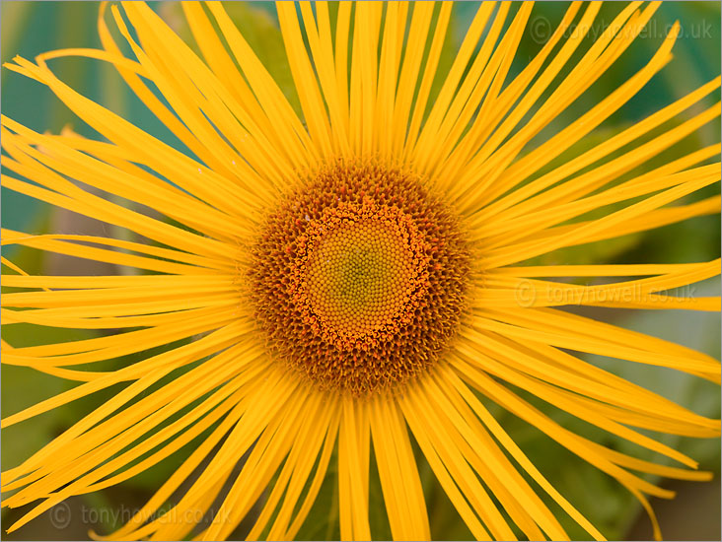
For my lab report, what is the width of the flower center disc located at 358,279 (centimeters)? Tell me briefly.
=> The estimated width of the flower center disc located at 358,279 is 3.9cm.
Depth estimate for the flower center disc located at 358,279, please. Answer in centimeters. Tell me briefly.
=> The flower center disc located at 358,279 appears at a camera distance of 14.9cm.
